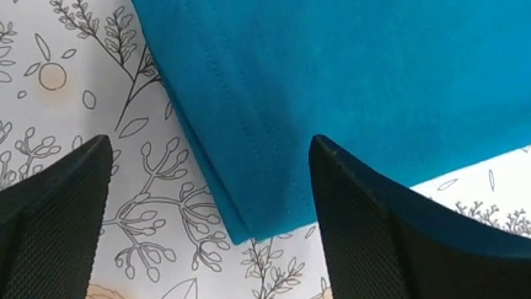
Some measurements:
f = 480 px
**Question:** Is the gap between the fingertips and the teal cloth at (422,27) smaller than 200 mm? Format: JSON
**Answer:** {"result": true}

